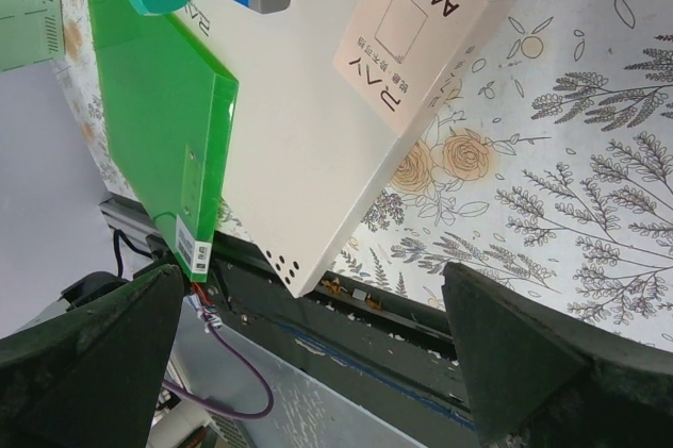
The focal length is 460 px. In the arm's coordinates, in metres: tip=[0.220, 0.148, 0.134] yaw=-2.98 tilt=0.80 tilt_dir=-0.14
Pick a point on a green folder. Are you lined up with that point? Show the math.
Green folder: pixel (167, 83)
Spot straight below the gripper: (502, 134)
Gap right in the picture: about -0.301 m
Gap up in the picture: about -0.053 m (measured parallel to the ground, though from here the point appears above the landing spot)
Picture right, in the arm's axes = (cos(yaw), sin(yaw)) = (cos(-2.98), sin(-2.98)) = (-0.987, -0.161)
Picture up, in the arm's axes = (-sin(yaw), cos(yaw)) = (0.161, -0.987)
Move = gap right * picture right + gap up * picture up = -0.301 * (-0.987, -0.161) + (-0.053) * (0.161, -0.987) = (0.289, 0.101) m
Target = tip + move = (0.220, 0.148) + (0.289, 0.101) = (0.509, 0.249) m
Length of the move = sqrt(0.289^2 + 0.101^2) = 0.306 m
Lined up (within 0.02 m)? 0.306 >= 0.02, so no
